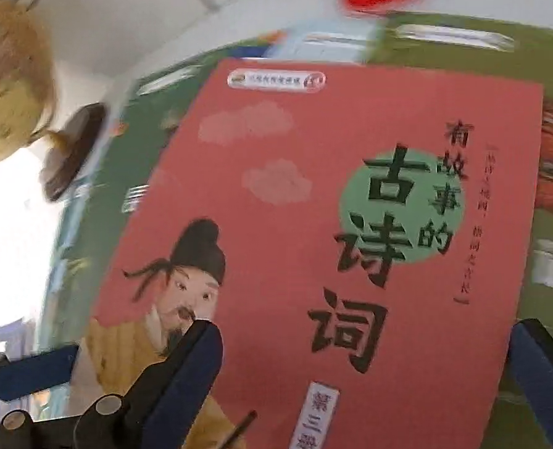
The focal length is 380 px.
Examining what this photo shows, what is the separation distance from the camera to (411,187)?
134 mm

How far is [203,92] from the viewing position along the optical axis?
0.716 feet

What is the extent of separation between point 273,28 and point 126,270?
21.9 cm

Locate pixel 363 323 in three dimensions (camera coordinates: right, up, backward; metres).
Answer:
(0.029, -0.034, -0.123)

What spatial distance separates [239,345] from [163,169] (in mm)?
108

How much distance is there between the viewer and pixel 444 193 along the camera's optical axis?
0.127m

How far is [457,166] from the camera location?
5.06 inches

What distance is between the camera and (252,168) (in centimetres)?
17.3

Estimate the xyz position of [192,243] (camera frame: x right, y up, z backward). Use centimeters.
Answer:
(-3.8, -0.9, -16.9)

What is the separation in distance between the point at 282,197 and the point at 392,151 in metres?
0.049

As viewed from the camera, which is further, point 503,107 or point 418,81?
point 418,81

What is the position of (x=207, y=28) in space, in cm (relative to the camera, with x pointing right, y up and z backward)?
(-8.2, 20.3, -36.0)

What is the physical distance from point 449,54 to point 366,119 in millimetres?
54

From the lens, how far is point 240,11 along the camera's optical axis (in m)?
0.336

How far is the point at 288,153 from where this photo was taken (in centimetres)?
16.7

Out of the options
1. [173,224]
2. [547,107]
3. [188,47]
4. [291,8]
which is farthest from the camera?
[188,47]

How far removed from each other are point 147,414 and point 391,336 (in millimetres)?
80

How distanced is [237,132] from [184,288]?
8.1 cm

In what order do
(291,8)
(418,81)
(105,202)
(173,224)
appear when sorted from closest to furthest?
(418,81)
(173,224)
(105,202)
(291,8)

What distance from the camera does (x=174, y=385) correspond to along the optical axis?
0.284 feet

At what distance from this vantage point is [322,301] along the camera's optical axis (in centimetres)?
13.3

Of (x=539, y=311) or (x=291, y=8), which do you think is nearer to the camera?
(x=539, y=311)

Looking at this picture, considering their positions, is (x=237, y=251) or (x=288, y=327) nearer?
(x=288, y=327)
